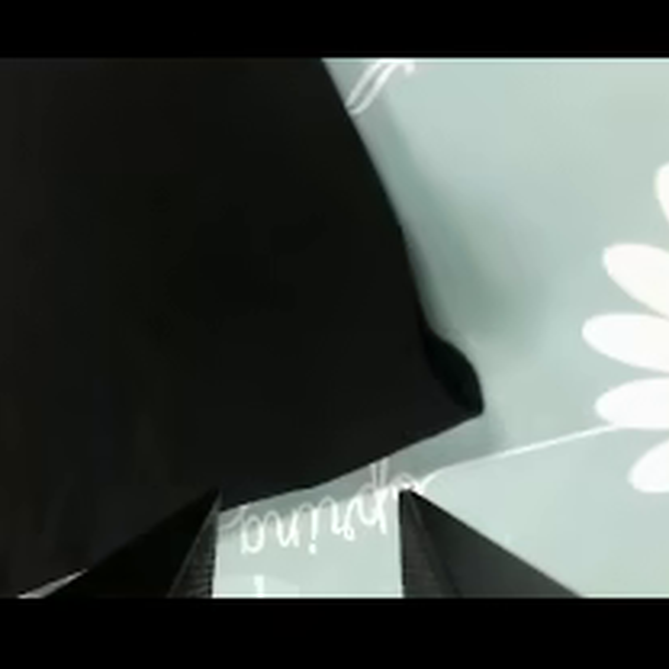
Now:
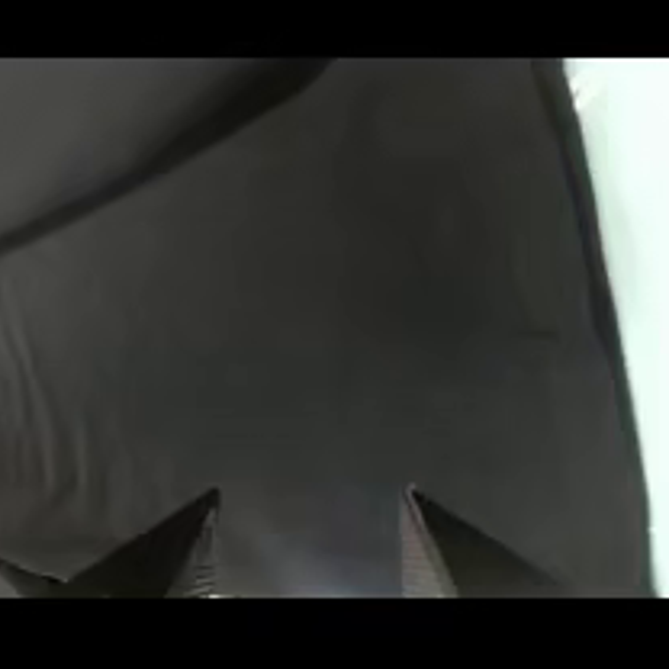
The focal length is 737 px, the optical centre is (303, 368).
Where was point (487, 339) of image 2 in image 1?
[338, 312]
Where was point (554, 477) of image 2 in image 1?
[413, 428]
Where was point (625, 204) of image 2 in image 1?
[429, 176]
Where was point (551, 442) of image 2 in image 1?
[405, 396]
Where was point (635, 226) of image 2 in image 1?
[440, 194]
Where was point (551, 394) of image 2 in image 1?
[398, 353]
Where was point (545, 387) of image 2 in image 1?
[392, 348]
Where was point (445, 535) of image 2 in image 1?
on the gripper
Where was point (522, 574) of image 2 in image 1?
on the gripper
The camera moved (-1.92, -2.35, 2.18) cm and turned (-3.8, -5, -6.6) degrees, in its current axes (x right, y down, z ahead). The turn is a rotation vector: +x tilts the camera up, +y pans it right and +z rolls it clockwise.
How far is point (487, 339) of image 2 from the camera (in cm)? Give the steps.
Same point in image 1: (338, 312)
Lens distortion: small
With the camera's turn undone = (338, 312) rotated by (3.8, 5, 6.6) degrees = (412, 270)
Disparity in x = 412 - 487 = -75 px
Pixels from centre = 412 - 303 = 109 px
Depth = (focal length * move right - pixels from centre * move ahead) / disparity = (737 * (-1.92) - 109 * 2.18) / (-75) = (-1415.04 - 237.62) / (-75) = -1652.66 / (-75) = 22.0 cm
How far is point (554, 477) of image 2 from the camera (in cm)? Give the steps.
Same point in image 1: (413, 428)
Lens distortion: small
With the camera's turn undone = (413, 428) rotated by (3.8, 5, 6.6) degrees = (474, 396)
Disparity in y = 396 - 477 = -81 px
Pixels from centre = 396 - 368 = 28 px
Depth = (focal length * move down - pixels from centre * move ahead) / disparity = (737 * (-2.35) - 28 * 2.18) / (-81) = (-1731.95 - 61.04) / (-81) = -1792.99 / (-81) = 22.1 cm
